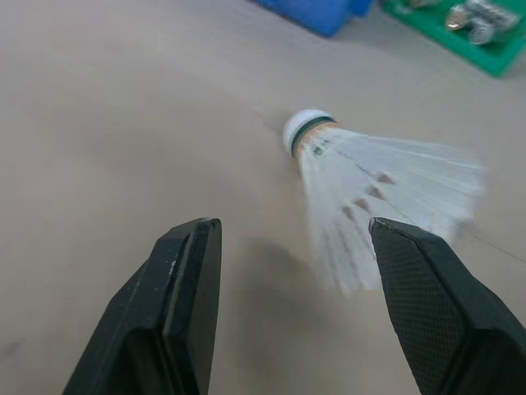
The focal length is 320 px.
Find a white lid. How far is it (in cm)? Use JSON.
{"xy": [302, 117], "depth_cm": 16.4}
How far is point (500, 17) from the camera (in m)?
0.288
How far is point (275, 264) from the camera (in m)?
0.125
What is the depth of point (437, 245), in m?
0.074
